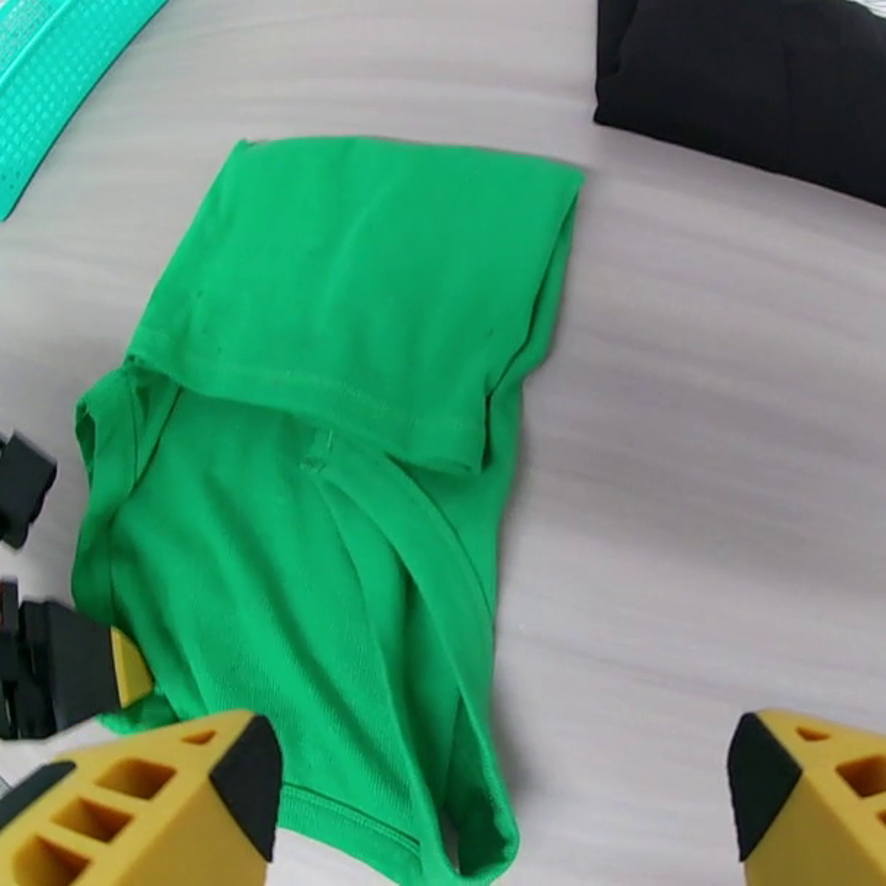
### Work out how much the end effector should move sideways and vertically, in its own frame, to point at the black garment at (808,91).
Right by 15.9 cm and up by 14.0 cm

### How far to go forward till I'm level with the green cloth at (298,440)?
18.2 cm

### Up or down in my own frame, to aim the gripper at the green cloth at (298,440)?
Down

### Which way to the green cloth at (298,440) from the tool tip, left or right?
Left

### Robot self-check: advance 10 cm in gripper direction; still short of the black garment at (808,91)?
Yes

